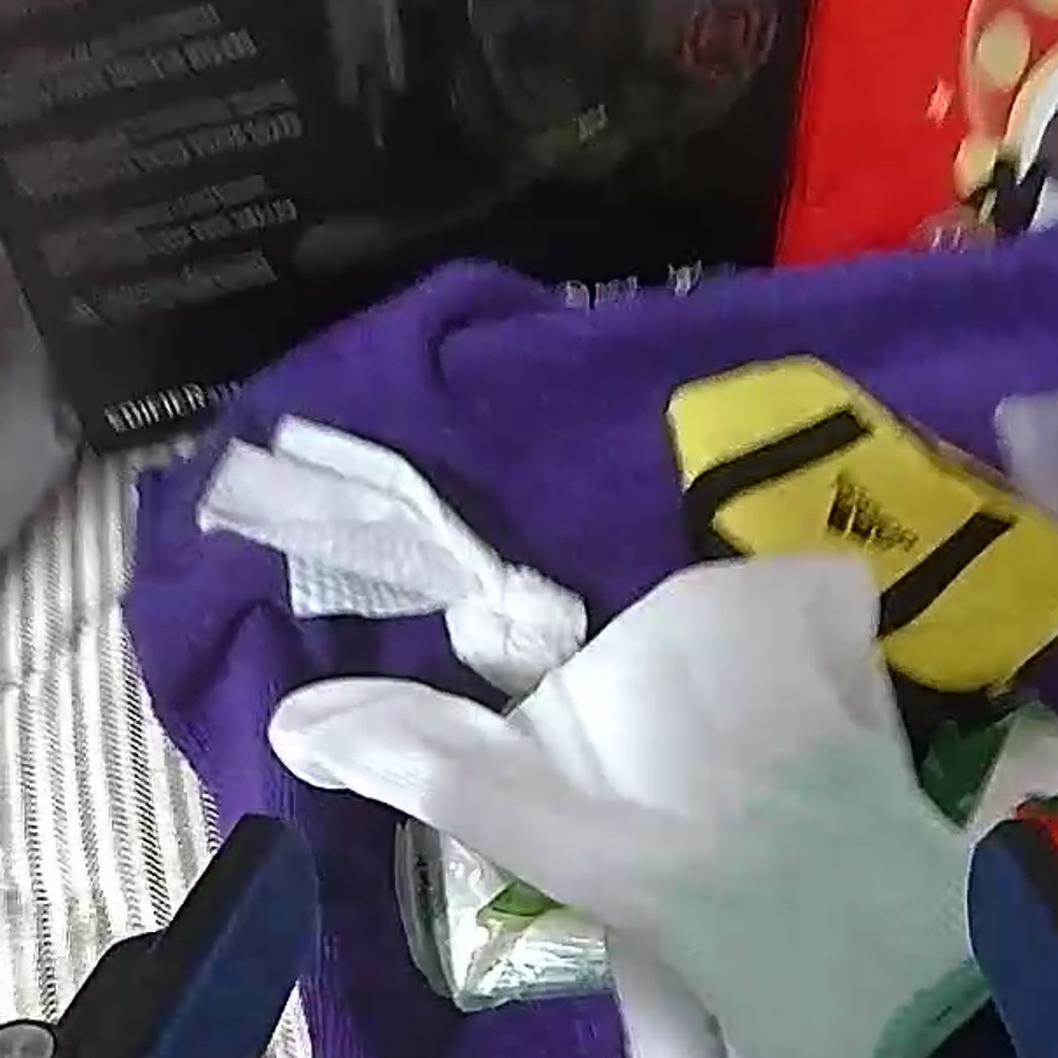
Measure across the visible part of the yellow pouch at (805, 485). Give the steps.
Real size ≈ 10.3 cm
Endpoints: (672, 398), (1046, 643)
Apparent size = √((1046 - 672)² + (643 - 398)²) = 447 px
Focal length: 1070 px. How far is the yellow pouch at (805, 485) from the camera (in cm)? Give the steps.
Depth = focal length × real size / apparent size = 1070 × 10.3 / 447 = 24.7 cm
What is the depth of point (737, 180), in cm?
27.8
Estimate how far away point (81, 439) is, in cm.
28.0
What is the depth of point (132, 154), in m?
0.211
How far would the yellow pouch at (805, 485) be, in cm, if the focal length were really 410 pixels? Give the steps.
Depth = focal length × real size / apparent size = 410 × 10.3 / 447 = 9.4 cm
